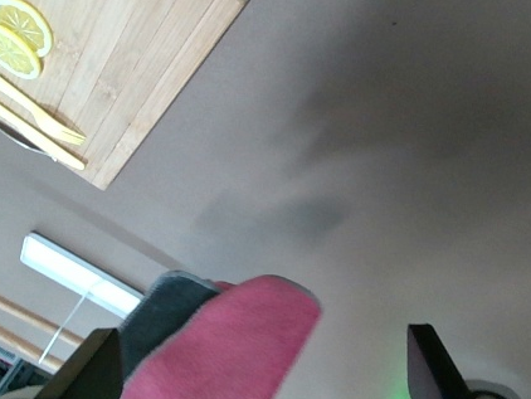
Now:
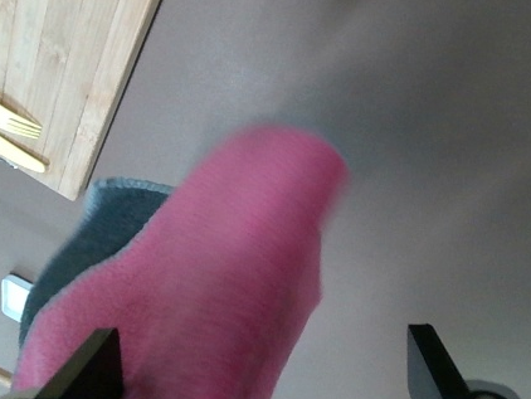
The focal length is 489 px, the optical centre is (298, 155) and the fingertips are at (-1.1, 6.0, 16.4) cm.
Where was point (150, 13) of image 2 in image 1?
[188, 79]
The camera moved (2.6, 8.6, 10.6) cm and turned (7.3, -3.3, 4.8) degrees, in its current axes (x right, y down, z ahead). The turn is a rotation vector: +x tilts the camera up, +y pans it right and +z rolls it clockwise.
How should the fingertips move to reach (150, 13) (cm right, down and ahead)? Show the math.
Match in image 1: (188, 79)
Lens distortion: small
Without the rotation = (188, 79) rotated by (-7.3, 3.3, -4.8) degrees = (215, 150)
Disparity in y = 150 - 13 = 137 px
Pixels from centre = 150 - 155 = -5 px
Depth = (focal length * move down - pixels from centre * move ahead) / disparity = (489 * 8.6 - (-5) * 10.6) / 137 = (4205.4 - (-53)) / 137 = 4258.4 / 137 = 31.1 cm
Right of the camera = (x - centre x) * depth / focal length = (150 - 298) * 31.1 / 489 = -9.4 cm
Down from the camera = (y - centre y) * depth / focal length = (13 - 155) * 31.1 / 489 = -9.0 cm
Offset = (right, down, depth) - fingertips = (-9.4, -9.0, 31.1) - (-1.1, 6.0, 16.4) = (-8.3, -15.0, 14.7) cm
Is that point where the fingertips would close? no
